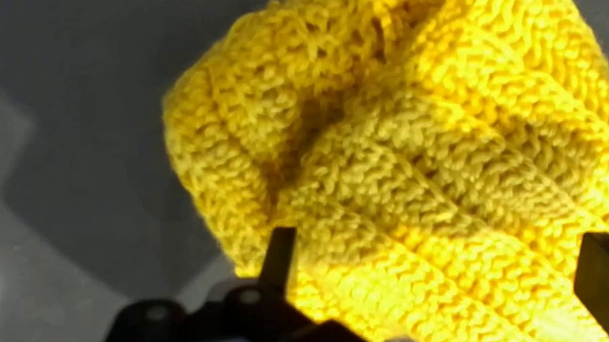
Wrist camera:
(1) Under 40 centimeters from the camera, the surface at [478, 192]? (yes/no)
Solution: yes
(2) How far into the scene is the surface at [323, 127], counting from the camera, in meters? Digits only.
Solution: 0.175
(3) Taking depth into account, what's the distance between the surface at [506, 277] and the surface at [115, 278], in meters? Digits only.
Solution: 0.161
